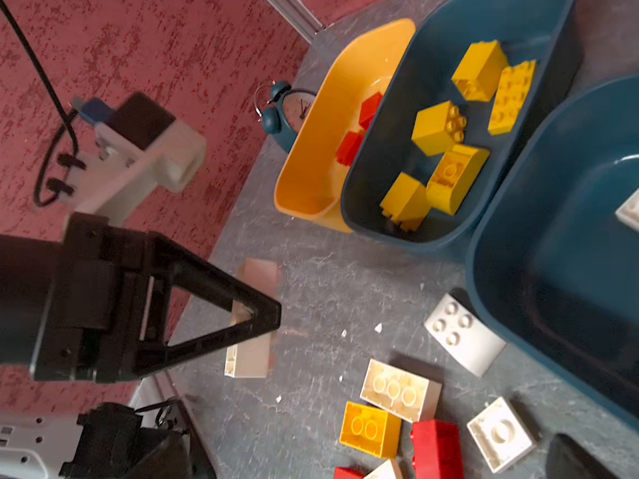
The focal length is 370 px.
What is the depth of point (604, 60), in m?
0.30
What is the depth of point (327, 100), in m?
0.51
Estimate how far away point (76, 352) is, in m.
0.14
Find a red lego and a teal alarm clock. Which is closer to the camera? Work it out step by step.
Red lego: pixel (437, 465), depth ≈ 24.0 cm
Teal alarm clock: pixel (282, 116), depth ≈ 54.5 cm
Compare the depths: 24.0 < 54.5
Closer to the camera: red lego
